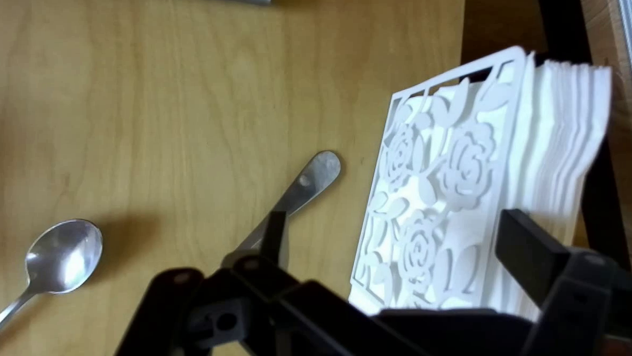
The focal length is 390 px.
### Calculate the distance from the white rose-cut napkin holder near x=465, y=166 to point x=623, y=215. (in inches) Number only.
13.2

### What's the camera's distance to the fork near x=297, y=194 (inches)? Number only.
11.8

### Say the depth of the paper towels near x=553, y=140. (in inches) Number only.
6.1

